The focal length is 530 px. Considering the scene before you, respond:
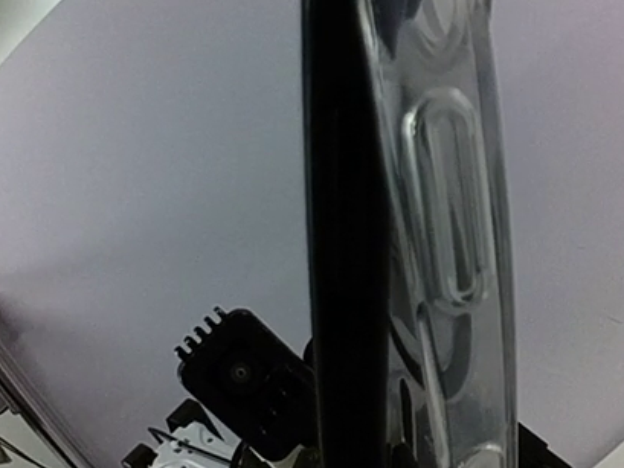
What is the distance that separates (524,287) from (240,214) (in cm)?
35.7

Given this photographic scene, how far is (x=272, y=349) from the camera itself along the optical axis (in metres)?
0.179

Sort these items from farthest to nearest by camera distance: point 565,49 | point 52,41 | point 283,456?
point 52,41
point 565,49
point 283,456

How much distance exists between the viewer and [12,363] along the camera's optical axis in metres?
0.664

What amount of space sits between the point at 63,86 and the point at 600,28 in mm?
712

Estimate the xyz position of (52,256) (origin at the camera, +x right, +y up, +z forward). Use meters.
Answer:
(-0.349, -0.034, 0.650)

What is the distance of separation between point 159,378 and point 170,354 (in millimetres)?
39

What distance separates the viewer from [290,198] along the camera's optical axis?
62.0cm

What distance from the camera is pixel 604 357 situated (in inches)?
23.82

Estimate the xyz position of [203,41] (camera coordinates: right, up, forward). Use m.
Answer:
(-0.137, 0.234, 0.610)

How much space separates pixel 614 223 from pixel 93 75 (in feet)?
2.290

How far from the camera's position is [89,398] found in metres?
0.664

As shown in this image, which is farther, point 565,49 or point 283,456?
point 565,49

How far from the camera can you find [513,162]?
59.5 cm

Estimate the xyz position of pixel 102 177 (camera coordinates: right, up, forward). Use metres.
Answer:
(-0.268, 0.069, 0.635)

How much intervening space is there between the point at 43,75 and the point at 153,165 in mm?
212

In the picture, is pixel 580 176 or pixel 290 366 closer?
pixel 290 366

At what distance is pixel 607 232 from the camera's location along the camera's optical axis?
0.593 meters

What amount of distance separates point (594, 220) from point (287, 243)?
38.4 cm

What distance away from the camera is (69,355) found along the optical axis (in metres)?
0.661

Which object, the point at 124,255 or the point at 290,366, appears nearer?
the point at 290,366

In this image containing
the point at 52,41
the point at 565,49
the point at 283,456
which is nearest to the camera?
the point at 283,456

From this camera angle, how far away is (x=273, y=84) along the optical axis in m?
0.608
